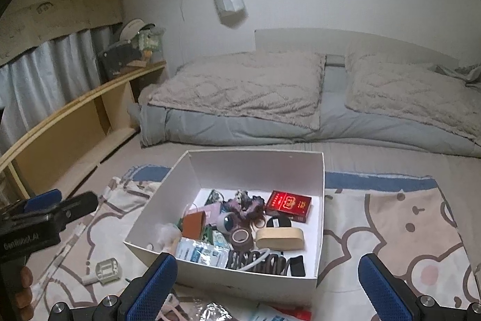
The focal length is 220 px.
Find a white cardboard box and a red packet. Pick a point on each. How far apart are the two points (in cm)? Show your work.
White cardboard box: pixel (225, 170), depth ≈ 48.4 cm
Red packet: pixel (289, 205), depth ≈ 44.1 cm
Gap in the image plane ≈ 16.1 cm
Depth gap = 48.4 - 44.1 = 4.3 cm
Straight-line distance = sqrt(gap in the image plane^2 + depth gap^2) = sqrt(16.1^2 + 4.3^2) = 16.7 cm
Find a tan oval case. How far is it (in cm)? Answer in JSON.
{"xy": [280, 237], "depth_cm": 36.3}
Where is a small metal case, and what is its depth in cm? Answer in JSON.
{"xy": [107, 271], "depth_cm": 34.6}
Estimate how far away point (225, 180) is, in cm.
50.5
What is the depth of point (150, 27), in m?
0.749
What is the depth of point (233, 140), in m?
0.749
